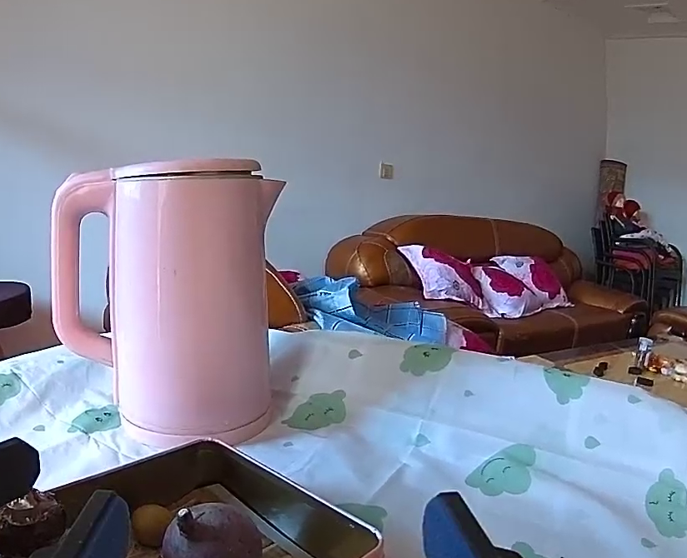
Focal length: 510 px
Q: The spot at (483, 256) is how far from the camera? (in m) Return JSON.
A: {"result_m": 3.072}
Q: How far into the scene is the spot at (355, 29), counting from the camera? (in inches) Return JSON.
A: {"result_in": 111.6}
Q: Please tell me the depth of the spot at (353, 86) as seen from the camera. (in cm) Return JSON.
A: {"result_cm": 288.5}
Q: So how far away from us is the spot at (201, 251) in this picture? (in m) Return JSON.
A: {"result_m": 0.373}
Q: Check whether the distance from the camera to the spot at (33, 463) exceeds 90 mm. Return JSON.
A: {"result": true}
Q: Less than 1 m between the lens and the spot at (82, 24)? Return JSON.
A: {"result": false}
